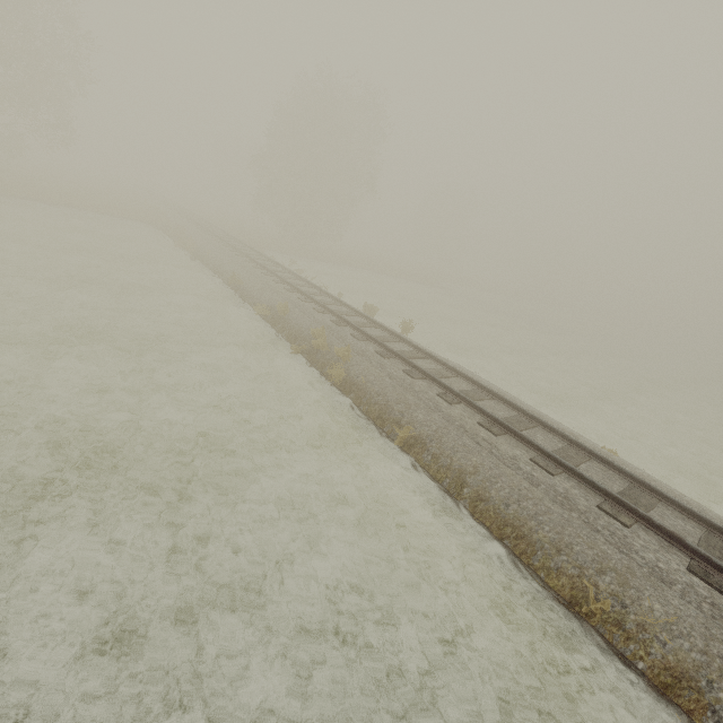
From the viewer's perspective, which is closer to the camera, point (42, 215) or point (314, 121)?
point (42, 215)

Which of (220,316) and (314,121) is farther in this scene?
(314,121)

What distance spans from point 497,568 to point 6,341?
12103mm

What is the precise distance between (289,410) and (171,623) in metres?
5.51

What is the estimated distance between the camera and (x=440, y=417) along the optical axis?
8891 millimetres

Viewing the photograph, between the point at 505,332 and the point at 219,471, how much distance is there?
26.2 meters

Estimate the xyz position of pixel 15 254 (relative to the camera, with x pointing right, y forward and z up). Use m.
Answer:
(-14.11, 14.73, 4.35)

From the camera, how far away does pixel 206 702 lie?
3768mm

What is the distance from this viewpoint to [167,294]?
15.6 m

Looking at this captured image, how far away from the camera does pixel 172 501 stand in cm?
594

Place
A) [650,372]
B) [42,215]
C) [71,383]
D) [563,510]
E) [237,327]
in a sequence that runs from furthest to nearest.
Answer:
[650,372], [42,215], [237,327], [71,383], [563,510]

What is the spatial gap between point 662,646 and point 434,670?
10.0ft

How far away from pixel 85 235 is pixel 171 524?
2174 centimetres

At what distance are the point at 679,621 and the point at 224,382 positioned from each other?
1001 cm

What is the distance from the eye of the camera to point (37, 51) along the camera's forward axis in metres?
23.6

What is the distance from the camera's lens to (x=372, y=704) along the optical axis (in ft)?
13.6

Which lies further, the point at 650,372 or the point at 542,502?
the point at 650,372

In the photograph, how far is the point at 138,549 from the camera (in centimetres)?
505

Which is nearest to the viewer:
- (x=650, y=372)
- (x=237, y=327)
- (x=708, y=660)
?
(x=708, y=660)
